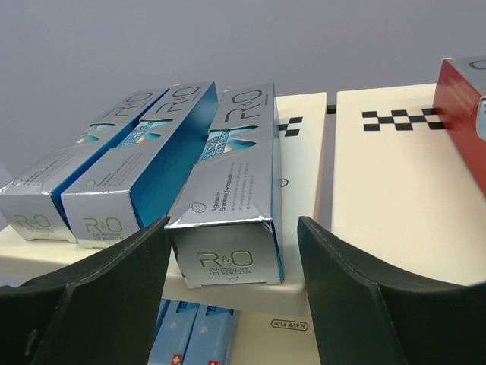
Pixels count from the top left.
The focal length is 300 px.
The Euclidean distance from the gripper fingertips to the askew box at column 223, row 228 is 2.4 cm.
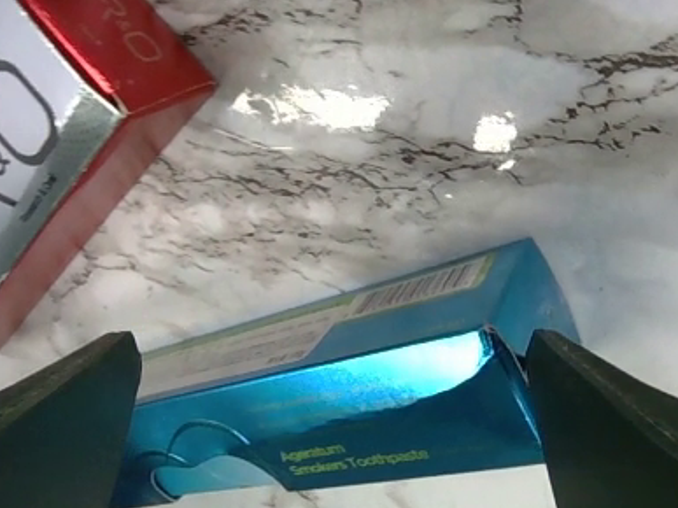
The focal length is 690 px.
The Euclidean distance from the gripper fingertips to the box at column 69, row 86 is 9.1 cm.
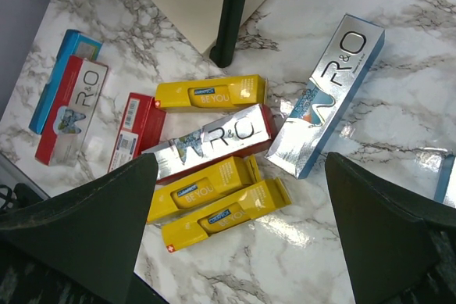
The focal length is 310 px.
The Euclidean distance from the gripper fingertips to the silver box at column 356, row 44 is 23.8 cm.
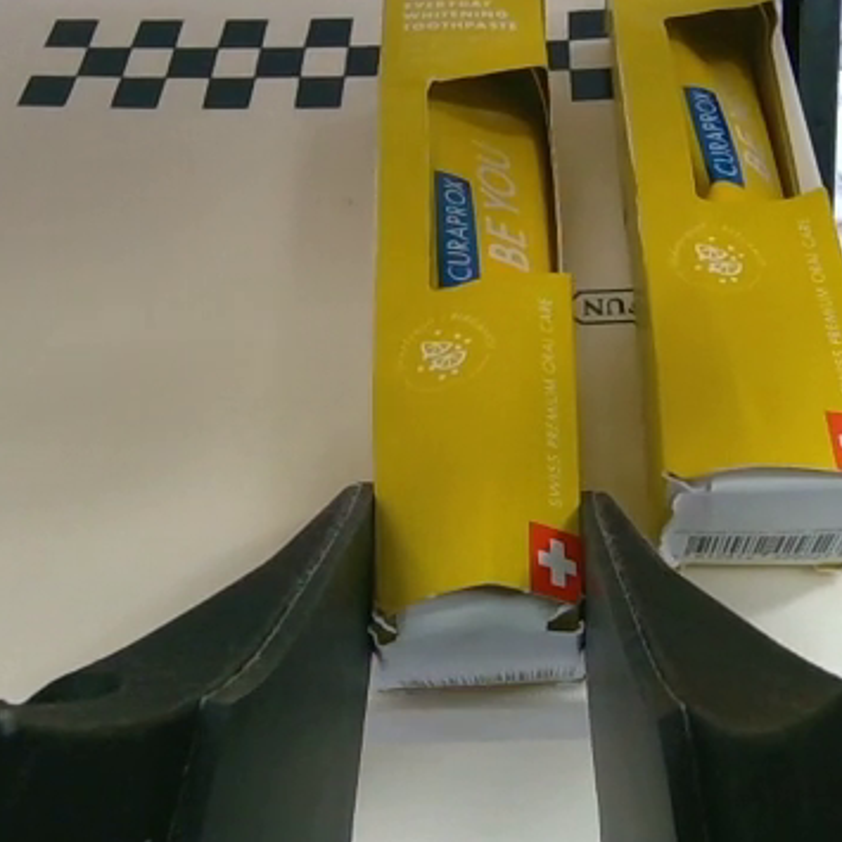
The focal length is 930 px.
The Euclidean distance from the gripper fingertips to the yellow toothpaste box at column 475, row 387 is 2.0 cm.
